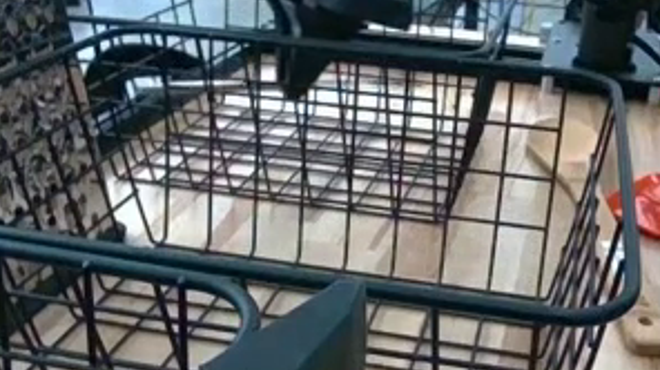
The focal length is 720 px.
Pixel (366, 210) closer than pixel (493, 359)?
Nope.
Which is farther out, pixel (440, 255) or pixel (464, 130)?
Pixel (464, 130).
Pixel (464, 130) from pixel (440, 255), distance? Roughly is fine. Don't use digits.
Twenty centimetres.
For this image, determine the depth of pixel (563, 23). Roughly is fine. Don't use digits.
Seventy-seven centimetres.
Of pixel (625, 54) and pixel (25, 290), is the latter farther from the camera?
Nope.
